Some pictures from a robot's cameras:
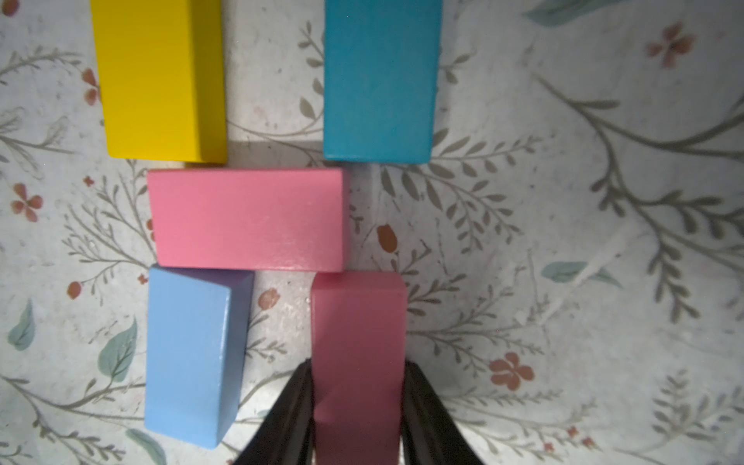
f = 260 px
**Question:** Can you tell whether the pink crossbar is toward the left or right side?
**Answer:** left

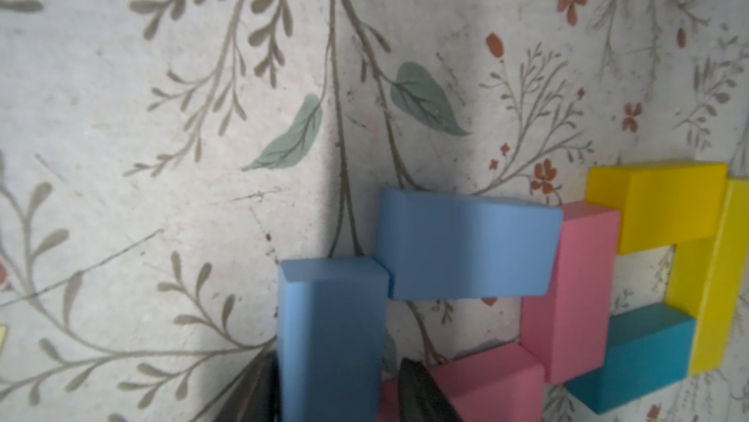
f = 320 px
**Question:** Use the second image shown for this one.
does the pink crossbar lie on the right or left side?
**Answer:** right

